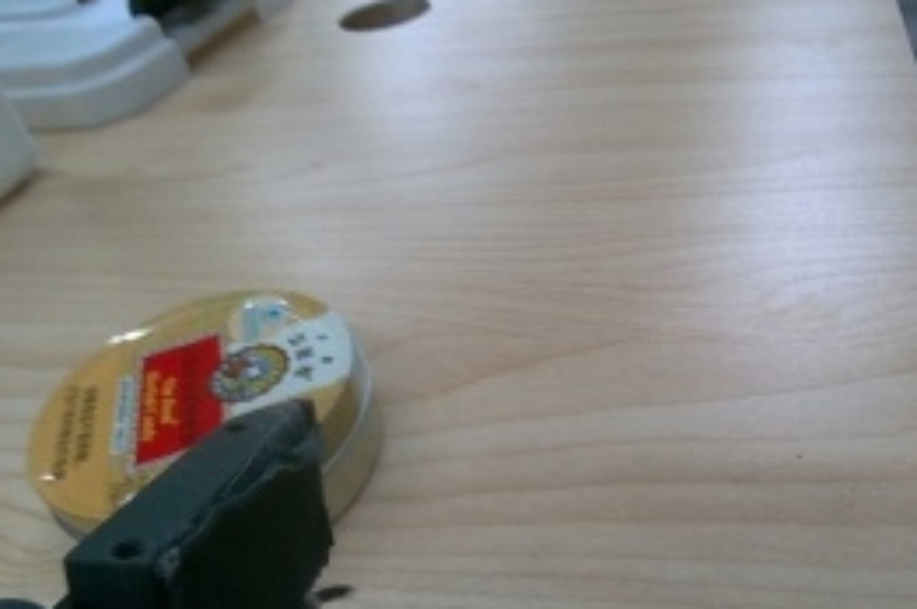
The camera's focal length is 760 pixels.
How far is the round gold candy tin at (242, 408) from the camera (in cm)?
16.4
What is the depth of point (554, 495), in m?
0.159
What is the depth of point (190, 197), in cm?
28.0
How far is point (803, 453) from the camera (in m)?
0.159
